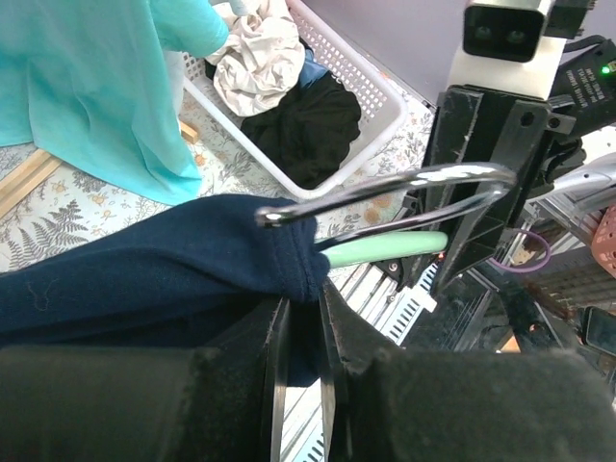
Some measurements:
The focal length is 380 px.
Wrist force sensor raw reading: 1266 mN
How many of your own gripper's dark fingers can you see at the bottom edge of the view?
There are two dark fingers at the bottom edge.
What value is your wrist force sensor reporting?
My wrist force sensor is reporting 1266 mN.
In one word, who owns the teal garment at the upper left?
Unknown
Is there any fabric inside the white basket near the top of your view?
Yes, there is.
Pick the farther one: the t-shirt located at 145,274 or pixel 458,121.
pixel 458,121
